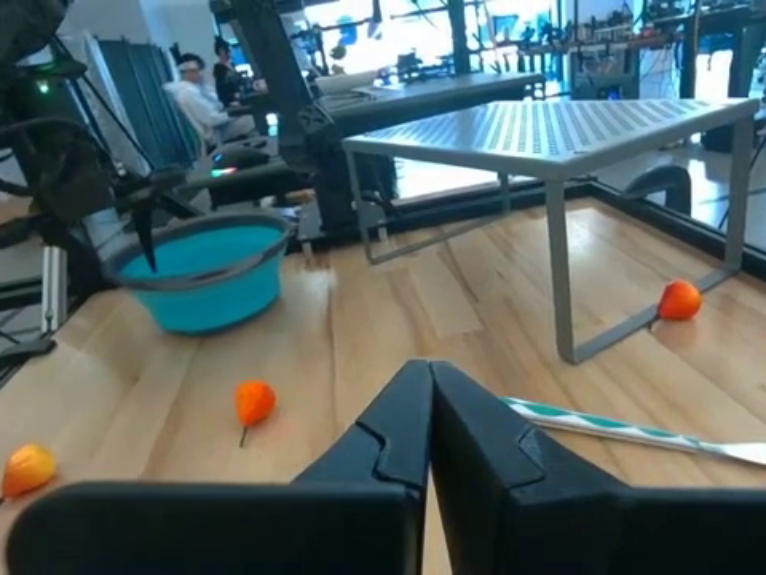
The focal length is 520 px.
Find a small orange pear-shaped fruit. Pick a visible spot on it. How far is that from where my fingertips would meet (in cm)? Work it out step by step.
Where the fingertips would meet: pixel (436, 378), depth ≈ 10.9 cm
Small orange pear-shaped fruit: pixel (680, 304), depth ≈ 41.4 cm
Ahead = object depth − fingertip depth = 41.4 − 10.9 = 30.5 cm
Right of the fingertips ≈ 22.7 cm
Down from the fingertips ≈ -0.8 cm
Distance = √(ahead² + right² + down²) = √(30.5² + 22.7² + (-0.8)²) = 38.0 cm
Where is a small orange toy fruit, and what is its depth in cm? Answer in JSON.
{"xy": [31, 465], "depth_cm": 35.4}
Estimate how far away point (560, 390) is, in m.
0.367
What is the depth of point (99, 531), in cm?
3.4
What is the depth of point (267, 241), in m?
0.628
